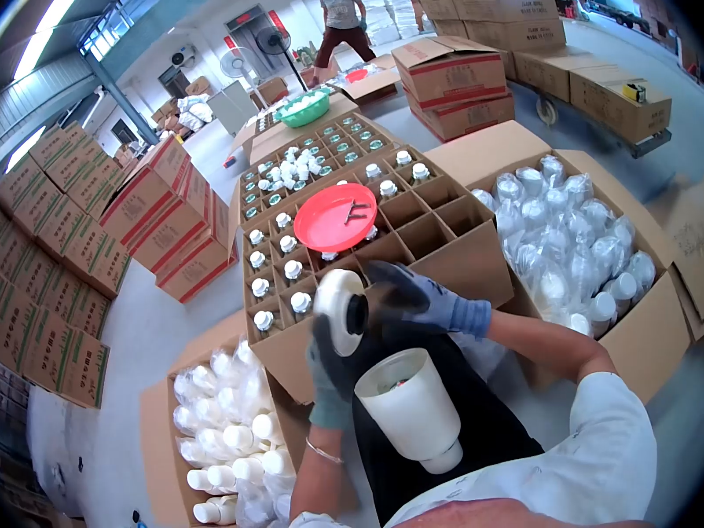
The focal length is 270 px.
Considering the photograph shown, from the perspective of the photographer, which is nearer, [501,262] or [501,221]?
[501,262]

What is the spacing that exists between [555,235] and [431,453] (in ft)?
2.296

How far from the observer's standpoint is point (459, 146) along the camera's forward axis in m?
1.150

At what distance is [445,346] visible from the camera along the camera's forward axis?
1.475ft

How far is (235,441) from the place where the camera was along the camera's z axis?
68.8 centimetres

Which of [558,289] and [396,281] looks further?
[558,289]

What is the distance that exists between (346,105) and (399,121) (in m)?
0.872

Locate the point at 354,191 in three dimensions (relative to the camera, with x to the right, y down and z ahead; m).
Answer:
(0.008, -0.214, 0.782)

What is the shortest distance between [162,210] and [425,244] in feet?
4.733

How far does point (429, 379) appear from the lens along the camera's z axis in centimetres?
35.5

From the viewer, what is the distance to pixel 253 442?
0.707 meters

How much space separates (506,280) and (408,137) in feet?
5.893

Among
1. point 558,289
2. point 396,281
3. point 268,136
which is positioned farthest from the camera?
point 268,136

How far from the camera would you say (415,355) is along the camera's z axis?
1.484ft

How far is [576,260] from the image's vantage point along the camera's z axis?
57.5cm

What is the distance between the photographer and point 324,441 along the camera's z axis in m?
0.311

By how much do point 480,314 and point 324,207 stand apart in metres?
0.565

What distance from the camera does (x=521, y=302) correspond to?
2.064ft

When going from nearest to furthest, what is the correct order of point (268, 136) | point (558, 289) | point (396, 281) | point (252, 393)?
point (396, 281) < point (558, 289) < point (252, 393) < point (268, 136)

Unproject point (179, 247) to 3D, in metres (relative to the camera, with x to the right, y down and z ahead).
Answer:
(-1.066, -0.104, 1.422)

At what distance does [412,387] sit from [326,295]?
173 mm

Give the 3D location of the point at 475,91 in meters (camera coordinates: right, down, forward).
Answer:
(0.703, -0.959, 1.166)
